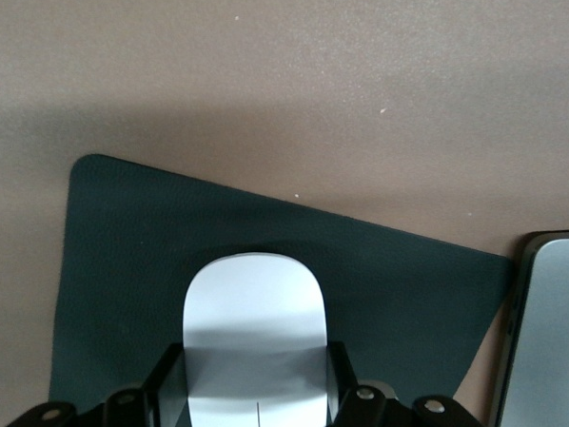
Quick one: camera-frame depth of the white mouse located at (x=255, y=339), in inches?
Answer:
~5.9 inches
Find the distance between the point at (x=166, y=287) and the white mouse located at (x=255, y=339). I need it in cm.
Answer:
~5.1 centimeters
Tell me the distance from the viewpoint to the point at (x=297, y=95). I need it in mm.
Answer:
~150 millimeters
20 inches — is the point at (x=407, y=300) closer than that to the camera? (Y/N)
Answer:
Y
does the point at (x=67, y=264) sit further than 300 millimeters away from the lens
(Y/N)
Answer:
N
